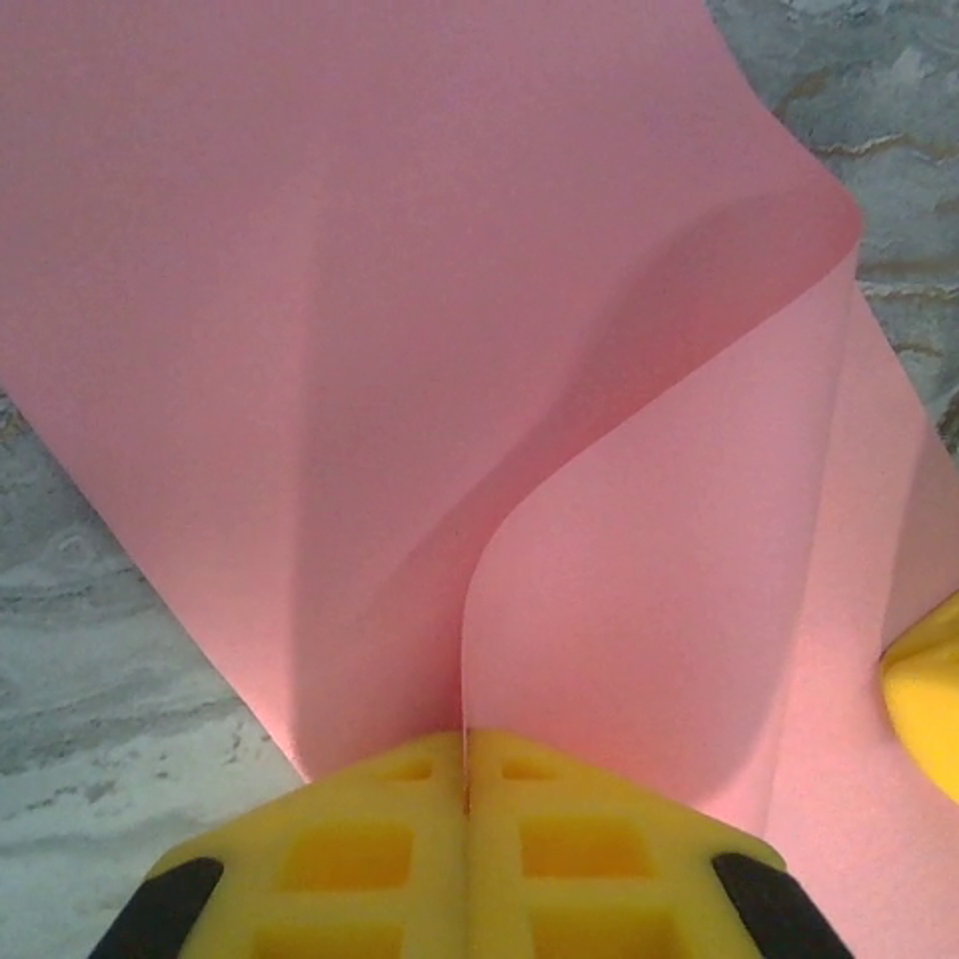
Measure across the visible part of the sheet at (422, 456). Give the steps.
True size ~ 10.1 cm
Edge pixels: (193, 634), (810, 156)
Apparent size = sqrt((810 - 193)**2 + (634 - 156)**2) = 780 px
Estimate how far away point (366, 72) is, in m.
0.089
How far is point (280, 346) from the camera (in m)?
0.088
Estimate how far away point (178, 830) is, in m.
0.086
